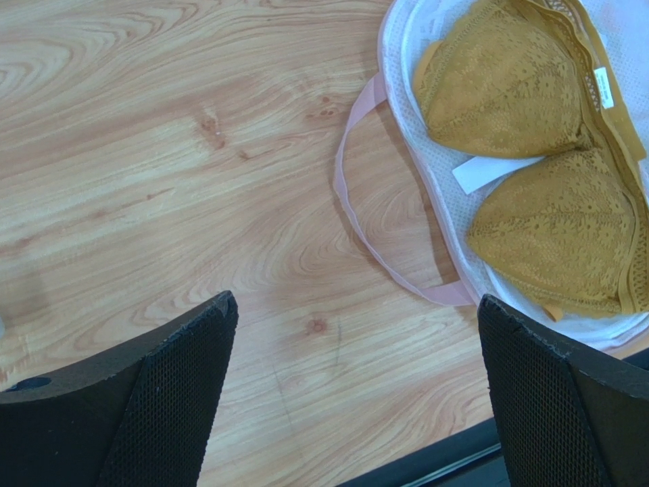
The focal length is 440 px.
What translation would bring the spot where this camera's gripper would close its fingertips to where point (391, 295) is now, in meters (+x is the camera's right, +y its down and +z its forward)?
(0.041, 0.020, 0.189)

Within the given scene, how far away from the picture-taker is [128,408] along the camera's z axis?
0.271 feet

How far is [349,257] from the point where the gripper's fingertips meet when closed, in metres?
0.19

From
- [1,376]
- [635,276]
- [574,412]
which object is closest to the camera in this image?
[574,412]

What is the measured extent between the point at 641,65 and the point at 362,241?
0.29 m

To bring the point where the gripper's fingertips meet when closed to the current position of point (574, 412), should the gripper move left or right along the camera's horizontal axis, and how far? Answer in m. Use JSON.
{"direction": "right", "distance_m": 0.036}

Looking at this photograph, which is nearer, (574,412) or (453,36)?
(574,412)

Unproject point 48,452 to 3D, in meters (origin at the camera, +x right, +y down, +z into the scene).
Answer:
(-0.038, 0.029, 0.062)

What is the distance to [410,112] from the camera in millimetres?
341

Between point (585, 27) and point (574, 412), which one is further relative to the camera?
point (585, 27)

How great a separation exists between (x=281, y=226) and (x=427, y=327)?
0.450ft

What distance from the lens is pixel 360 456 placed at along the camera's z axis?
12.83 inches

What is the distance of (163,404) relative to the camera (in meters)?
0.10

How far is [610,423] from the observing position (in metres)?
0.07

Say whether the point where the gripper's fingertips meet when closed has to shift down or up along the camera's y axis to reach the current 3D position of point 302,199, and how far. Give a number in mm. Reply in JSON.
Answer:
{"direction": "up", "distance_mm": 55}

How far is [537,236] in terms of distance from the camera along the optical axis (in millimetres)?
295

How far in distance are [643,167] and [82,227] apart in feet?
1.48

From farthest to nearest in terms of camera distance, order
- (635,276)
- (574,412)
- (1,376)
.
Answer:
(1,376) > (635,276) > (574,412)

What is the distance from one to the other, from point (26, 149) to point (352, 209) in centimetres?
24.7

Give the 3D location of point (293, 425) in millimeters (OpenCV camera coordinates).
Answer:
(-22, 136, 327)

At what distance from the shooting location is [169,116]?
0.35 m

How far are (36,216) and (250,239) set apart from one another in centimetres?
15.6

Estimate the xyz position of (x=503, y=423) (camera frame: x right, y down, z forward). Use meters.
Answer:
(0.050, 0.050, 0.117)

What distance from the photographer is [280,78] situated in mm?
351

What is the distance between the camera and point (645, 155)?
0.33 m

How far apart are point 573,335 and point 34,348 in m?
0.40

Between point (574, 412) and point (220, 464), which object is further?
point (220, 464)
